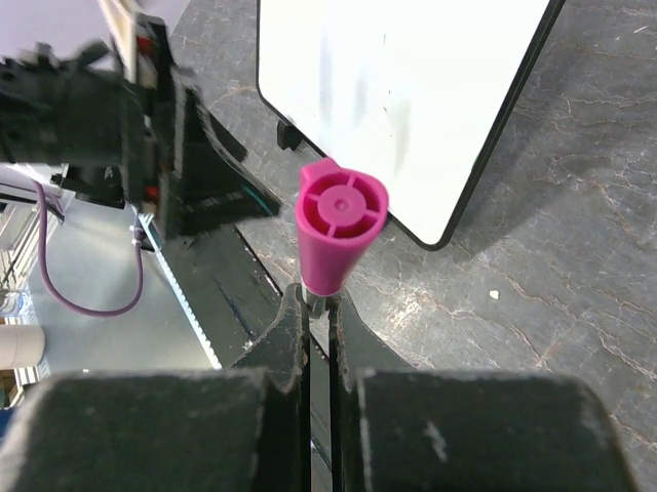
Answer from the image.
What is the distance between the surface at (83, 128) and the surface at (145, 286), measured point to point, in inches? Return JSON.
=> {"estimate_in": 15.4}
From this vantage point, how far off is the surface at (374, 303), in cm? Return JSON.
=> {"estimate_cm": 36.4}
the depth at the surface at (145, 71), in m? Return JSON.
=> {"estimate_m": 0.199}
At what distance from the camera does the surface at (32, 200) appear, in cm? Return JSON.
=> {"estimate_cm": 76.2}
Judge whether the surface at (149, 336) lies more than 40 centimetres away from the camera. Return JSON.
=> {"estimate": true}
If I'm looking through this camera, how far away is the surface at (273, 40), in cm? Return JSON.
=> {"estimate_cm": 40.1}
